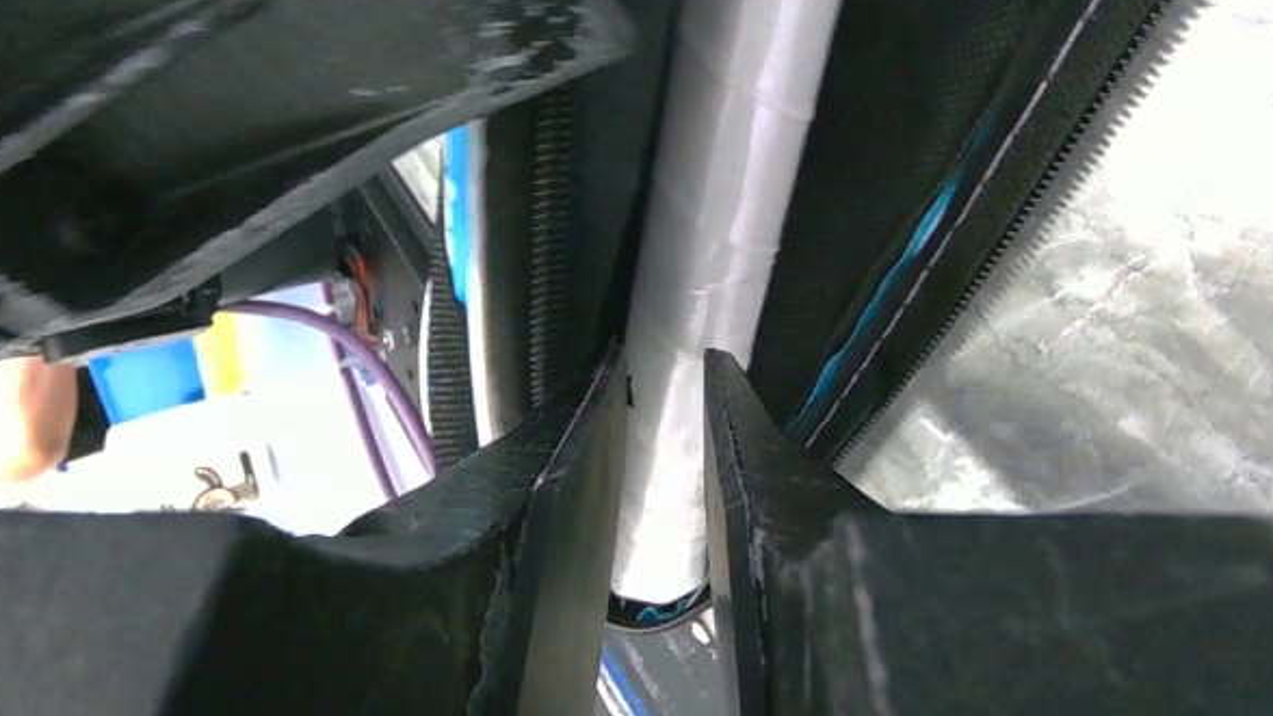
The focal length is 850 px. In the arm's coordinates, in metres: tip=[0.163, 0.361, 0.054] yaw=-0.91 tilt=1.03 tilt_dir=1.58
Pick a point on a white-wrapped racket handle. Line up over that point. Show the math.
White-wrapped racket handle: at (765, 72)
Spot straight below the gripper: (675, 363)
Gap right in the picture: about 0.018 m
Gap up in the picture: about 0.052 m
Picture right, in the arm's axes = (cos(yaw), sin(yaw)) = (cos(-0.91), sin(-0.91)) = (0.614, -0.790)
Picture up, in the arm's axes = (-sin(yaw), cos(yaw)) = (0.790, 0.614)
Move = gap right * picture right + gap up * picture up = 0.018 * (0.614, -0.790) + 0.052 * (0.790, 0.614) = (0.052, 0.018) m
New position = tip + move = (0.163, 0.361) + (0.052, 0.018) = (0.215, 0.379) m
Length of the move = sqrt(0.052^2 + 0.018^2) = 0.055 m
Lined up before moving (within 0.02 m)? 0.055 >= 0.02, so no
